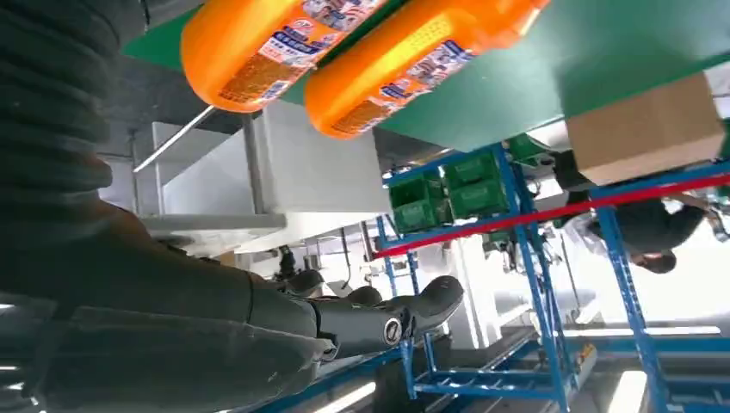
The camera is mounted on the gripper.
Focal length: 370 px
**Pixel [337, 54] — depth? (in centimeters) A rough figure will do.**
I'd estimate 37 cm.

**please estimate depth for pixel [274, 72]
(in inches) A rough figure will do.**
It's roughly 11 in from the lens.

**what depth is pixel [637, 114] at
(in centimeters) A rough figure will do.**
The depth is 65 cm.

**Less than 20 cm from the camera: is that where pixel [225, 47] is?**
no

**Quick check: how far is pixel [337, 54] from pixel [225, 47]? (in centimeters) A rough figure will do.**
About 13 cm, straight-line.

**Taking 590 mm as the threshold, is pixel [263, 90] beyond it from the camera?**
no

